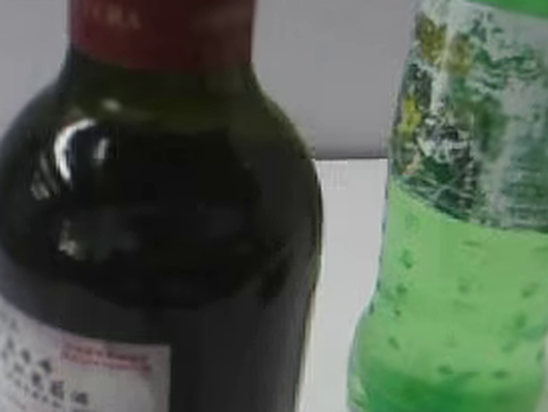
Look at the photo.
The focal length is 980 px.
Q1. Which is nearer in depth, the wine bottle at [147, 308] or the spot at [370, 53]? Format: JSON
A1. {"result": "wine bottle at [147, 308]"}

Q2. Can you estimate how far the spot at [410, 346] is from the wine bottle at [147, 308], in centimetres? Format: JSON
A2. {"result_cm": 16.1}

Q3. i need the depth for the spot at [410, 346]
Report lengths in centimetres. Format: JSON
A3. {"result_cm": 29.1}

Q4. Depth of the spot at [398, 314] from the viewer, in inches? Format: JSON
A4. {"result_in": 11.4}

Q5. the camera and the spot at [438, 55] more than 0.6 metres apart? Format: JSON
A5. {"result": false}

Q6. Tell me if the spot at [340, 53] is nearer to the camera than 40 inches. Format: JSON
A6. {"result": true}

